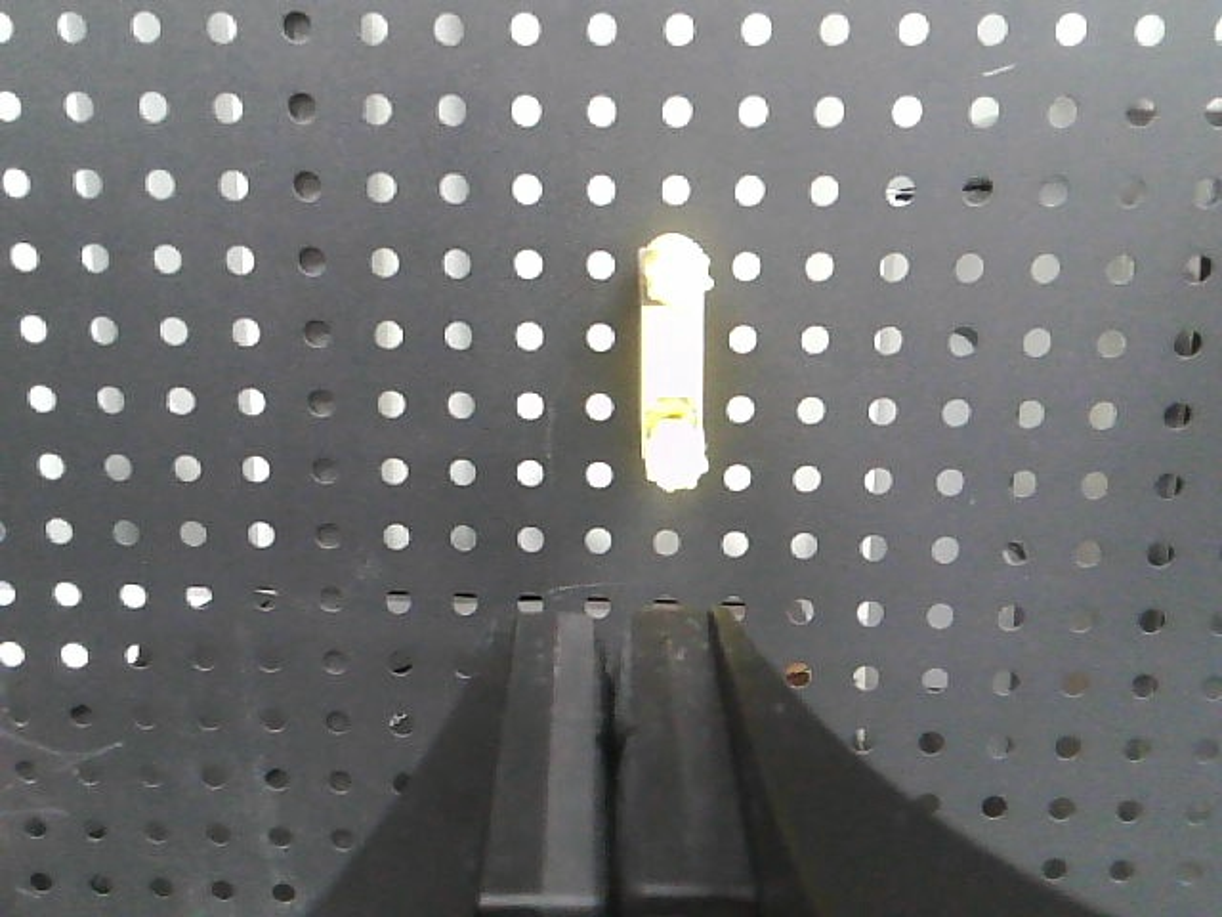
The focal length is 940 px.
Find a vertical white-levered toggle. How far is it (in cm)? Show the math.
Position in the image: (673, 362)
Edges: (640, 362), (703, 362)
Size in pixels = 703 - 640 = 63 px
Actual size ≈ 1.4 cm
Distance = focal length * actual size / size in pixels = 940 * 1.4 / 63 = 20.9 cm
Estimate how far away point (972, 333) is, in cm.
20.6
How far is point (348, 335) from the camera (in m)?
0.21
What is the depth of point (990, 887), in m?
0.06
